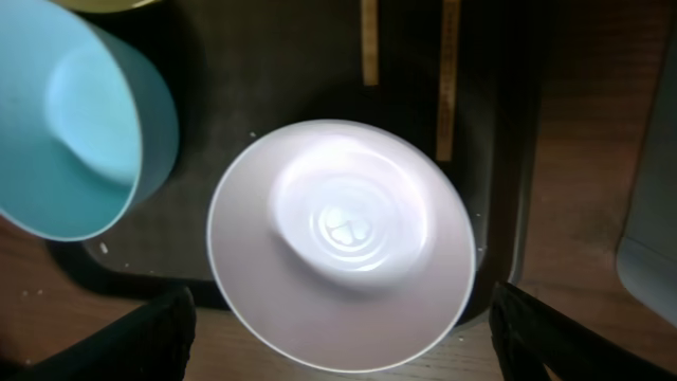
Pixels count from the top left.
**How distant is the light-blue bowl at x=90, y=125 from the gripper fingertips? Reply in plain English.**
Straight-line range from the fingertips to the light-blue bowl at x=90, y=125: 0.206 m.

